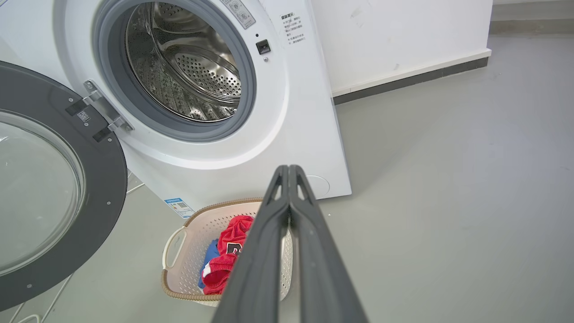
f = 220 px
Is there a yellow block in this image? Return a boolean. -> false
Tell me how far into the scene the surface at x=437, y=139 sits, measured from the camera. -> 74.1 cm or so.
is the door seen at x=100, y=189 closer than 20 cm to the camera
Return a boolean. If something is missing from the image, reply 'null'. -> false
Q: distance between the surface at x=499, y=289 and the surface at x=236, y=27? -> Estimated: 71.4 cm.
